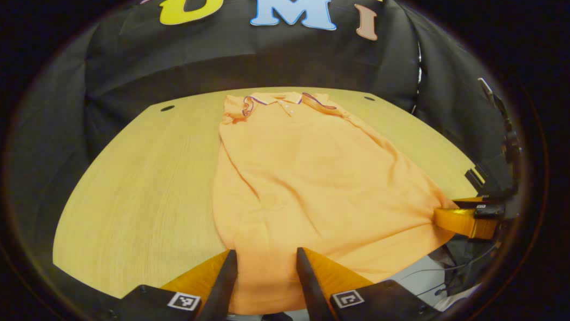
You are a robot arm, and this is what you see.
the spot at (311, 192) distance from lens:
21 centimeters.
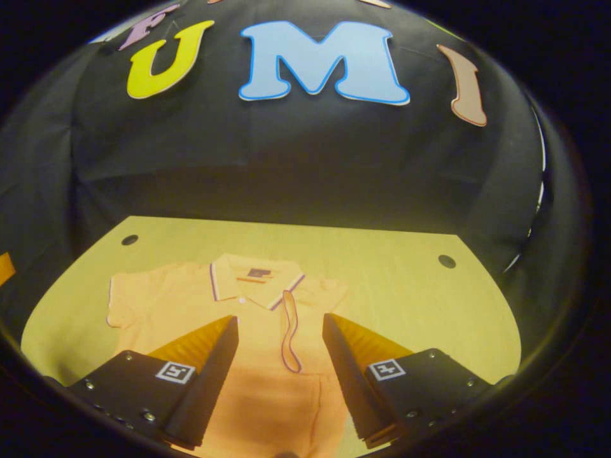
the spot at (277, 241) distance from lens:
44 centimeters.
